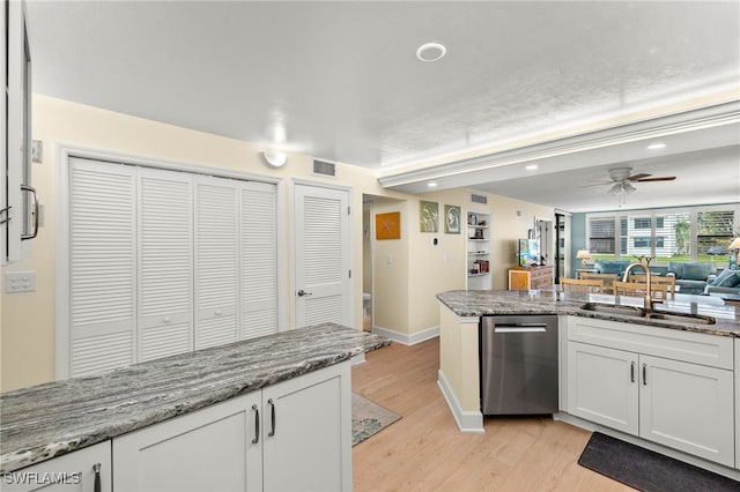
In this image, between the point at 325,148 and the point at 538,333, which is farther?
the point at 325,148

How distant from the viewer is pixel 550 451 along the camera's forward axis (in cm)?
225

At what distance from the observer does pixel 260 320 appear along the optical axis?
3.24 metres

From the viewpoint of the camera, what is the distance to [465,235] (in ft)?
18.7

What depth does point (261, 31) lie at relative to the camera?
1.55m

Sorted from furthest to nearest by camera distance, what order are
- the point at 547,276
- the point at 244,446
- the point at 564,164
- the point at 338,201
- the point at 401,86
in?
the point at 547,276 > the point at 338,201 > the point at 564,164 > the point at 401,86 > the point at 244,446

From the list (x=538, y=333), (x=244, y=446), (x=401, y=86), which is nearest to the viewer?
(x=244, y=446)

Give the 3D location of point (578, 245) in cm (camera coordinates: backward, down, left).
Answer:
(-979, -2, -618)

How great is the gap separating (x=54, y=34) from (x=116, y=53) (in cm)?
23

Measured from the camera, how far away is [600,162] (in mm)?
2857

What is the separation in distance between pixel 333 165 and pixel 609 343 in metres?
3.06

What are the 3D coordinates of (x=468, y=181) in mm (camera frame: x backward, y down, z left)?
(-3908, -758, -1168)

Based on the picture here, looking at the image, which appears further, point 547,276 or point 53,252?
point 547,276

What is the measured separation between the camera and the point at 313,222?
365cm

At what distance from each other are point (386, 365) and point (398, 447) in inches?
62.5

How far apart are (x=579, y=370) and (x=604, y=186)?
4476 mm

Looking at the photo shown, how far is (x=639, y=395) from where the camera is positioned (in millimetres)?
2217

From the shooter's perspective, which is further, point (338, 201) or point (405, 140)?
point (338, 201)

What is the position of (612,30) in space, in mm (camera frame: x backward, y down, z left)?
(-1545, -1007, -1131)

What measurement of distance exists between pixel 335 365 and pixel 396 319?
3491mm

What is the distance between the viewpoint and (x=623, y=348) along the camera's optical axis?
228 cm

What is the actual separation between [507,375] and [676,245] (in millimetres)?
8905

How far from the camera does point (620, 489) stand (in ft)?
6.22
